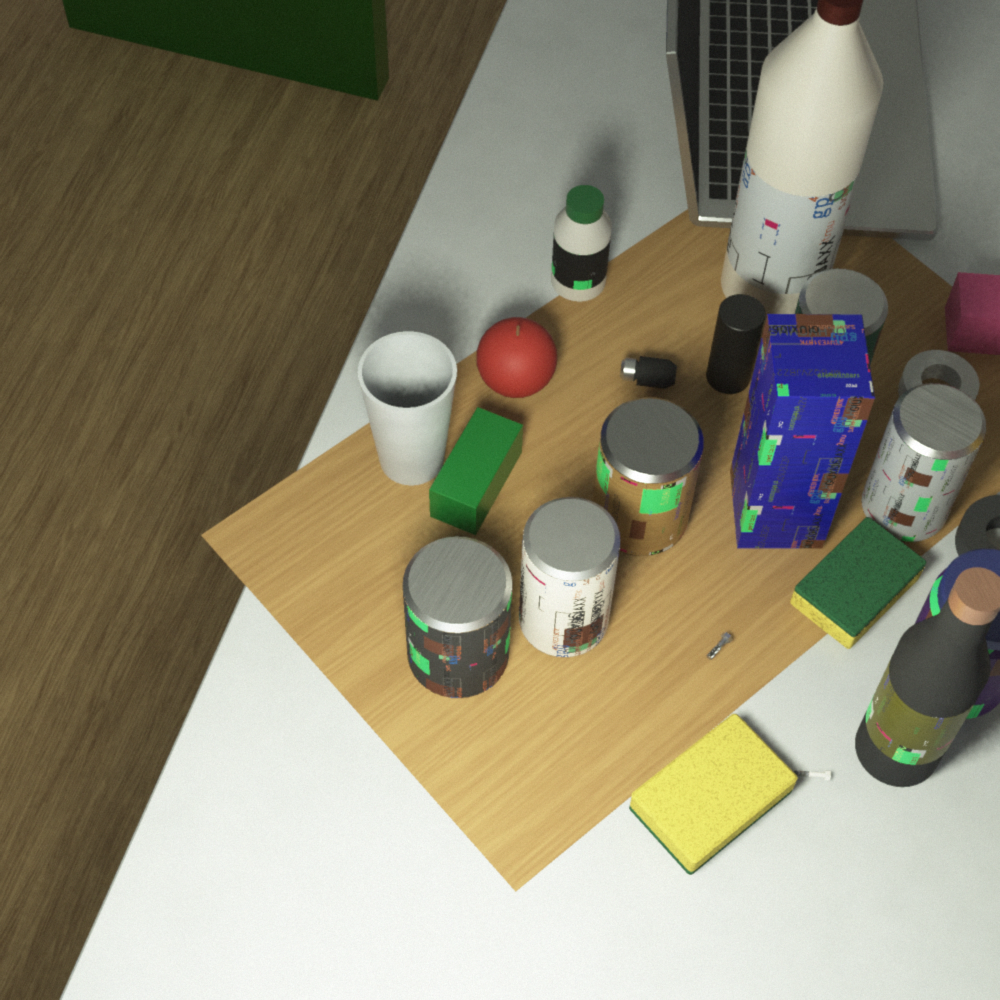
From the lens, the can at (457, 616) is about 1.12 metres away.
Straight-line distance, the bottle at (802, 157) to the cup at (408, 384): 0.34 metres.
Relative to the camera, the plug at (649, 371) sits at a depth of 1.34 metres.
